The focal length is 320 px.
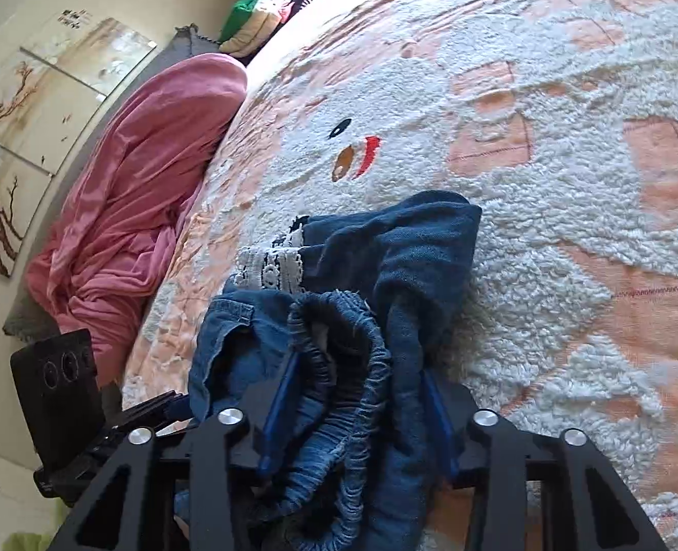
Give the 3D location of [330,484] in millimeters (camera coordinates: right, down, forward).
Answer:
(-4, 75, 95)

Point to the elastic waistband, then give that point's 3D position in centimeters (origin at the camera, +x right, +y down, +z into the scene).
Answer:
(341, 403), at (0.0, 4.8, 11.1)

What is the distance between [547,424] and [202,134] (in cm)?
91.5

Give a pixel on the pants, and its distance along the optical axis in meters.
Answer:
(401, 270), 0.108 meters

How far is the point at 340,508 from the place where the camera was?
0.088 m

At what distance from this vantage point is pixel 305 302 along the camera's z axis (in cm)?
11.9

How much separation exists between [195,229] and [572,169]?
1.884 ft

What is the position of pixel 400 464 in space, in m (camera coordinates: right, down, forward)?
(0.020, 0.063, 0.090)

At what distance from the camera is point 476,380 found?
0.347ft

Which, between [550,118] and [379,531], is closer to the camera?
[379,531]

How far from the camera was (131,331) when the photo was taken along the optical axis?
0.648 meters

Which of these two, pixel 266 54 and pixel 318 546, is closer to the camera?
pixel 318 546

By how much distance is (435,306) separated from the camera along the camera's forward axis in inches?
4.02

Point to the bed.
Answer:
(616, 148)

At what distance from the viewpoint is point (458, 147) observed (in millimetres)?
157

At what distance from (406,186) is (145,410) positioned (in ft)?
0.844

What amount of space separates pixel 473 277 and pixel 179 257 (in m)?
0.566

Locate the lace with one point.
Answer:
[274, 266]

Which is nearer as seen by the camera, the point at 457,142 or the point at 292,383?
the point at 292,383

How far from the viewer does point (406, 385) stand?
99 mm

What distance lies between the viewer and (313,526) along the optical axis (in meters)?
0.091

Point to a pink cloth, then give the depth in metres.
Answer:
(146, 209), 0.685 metres
